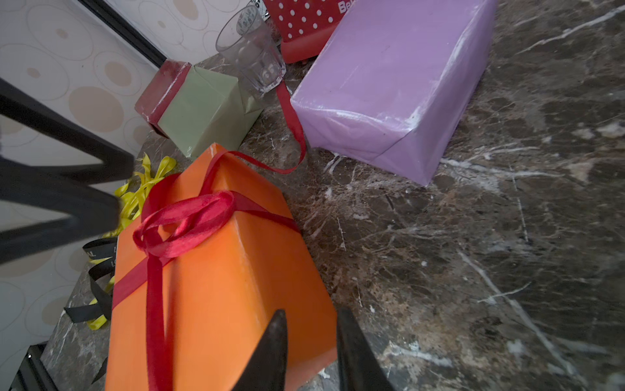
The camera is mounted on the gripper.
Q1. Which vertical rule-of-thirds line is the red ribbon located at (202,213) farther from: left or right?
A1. Right

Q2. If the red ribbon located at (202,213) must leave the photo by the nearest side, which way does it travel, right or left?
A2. Left

